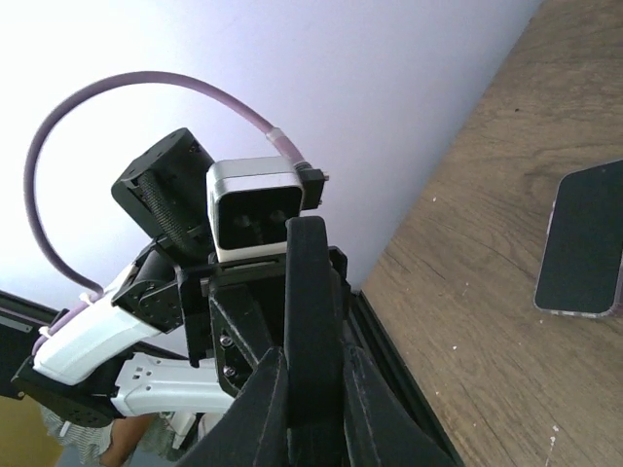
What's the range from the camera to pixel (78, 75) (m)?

0.582 metres.

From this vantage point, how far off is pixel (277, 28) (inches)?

24.0 inches.

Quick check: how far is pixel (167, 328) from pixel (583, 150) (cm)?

45.4 centimetres.

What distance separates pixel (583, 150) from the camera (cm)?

39.7 centimetres.

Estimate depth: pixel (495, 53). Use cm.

67.0 centimetres.

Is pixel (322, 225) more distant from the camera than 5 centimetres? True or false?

True.

